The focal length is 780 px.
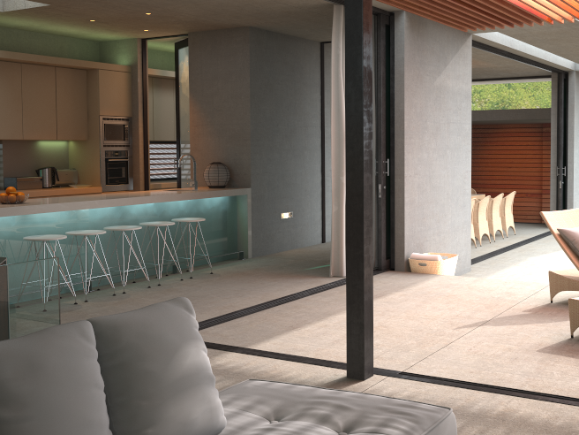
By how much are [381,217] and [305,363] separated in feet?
13.0

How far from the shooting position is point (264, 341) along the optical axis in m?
5.80

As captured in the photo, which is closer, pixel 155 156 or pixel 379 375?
pixel 379 375

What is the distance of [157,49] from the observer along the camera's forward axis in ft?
40.1

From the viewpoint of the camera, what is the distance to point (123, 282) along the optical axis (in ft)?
27.5

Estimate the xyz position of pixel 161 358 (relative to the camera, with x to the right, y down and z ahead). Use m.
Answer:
(-0.42, 0.46, 2.59)

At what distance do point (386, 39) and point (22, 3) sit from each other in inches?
160

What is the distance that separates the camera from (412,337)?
5848 mm

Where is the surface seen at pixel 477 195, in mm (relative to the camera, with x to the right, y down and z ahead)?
(3653, -421, 15017)

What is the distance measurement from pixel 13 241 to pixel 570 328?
16.1ft

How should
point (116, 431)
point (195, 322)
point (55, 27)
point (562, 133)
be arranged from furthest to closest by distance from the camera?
point (562, 133) > point (55, 27) > point (195, 322) > point (116, 431)

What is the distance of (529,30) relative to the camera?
10185 millimetres

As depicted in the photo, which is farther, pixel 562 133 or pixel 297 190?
pixel 562 133

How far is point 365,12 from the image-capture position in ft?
14.9

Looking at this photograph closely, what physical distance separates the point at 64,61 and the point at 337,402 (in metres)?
8.08

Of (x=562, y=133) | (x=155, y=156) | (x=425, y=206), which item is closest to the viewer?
(x=425, y=206)

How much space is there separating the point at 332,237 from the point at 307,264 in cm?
108

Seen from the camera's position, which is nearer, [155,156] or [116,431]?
[116,431]

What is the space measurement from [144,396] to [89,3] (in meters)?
6.71

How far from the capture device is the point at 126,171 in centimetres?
1103

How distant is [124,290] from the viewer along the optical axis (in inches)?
305

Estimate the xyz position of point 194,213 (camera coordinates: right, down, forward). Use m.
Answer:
(-1.13, -0.05, 9.38)

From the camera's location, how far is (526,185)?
2075cm
